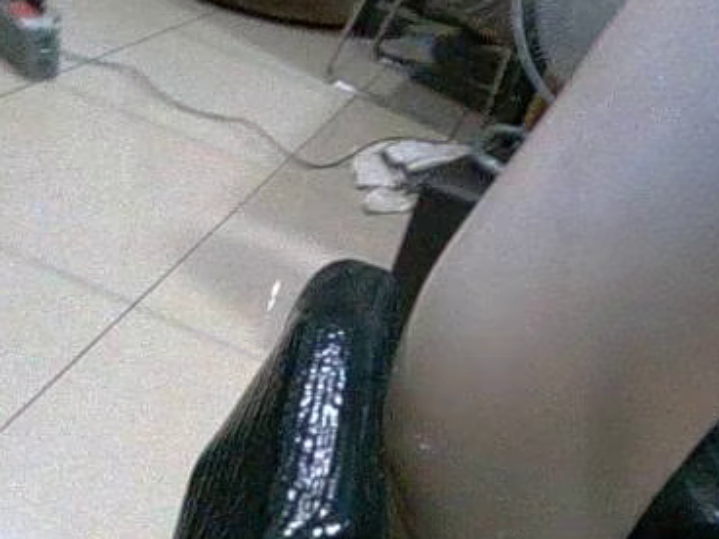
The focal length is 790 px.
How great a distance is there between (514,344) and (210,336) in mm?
1012

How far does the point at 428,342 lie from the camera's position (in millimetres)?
64

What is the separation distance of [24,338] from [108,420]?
15.7cm

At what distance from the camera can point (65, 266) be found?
1.084m

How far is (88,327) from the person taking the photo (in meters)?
1.005

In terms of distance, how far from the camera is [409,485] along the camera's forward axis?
6.6 centimetres

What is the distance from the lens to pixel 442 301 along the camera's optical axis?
6.4 centimetres

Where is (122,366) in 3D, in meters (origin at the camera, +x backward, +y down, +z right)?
(-0.968, 0.115, -0.283)

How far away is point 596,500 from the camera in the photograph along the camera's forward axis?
6.0 centimetres

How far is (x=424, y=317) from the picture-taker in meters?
0.066

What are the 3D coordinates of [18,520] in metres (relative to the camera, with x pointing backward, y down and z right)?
(-0.794, 0.242, -0.329)

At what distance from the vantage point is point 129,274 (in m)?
1.105

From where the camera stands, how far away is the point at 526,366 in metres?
0.058

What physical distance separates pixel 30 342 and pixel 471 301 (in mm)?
987

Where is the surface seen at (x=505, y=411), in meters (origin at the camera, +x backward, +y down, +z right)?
(-0.059, 0.011, 0.011)
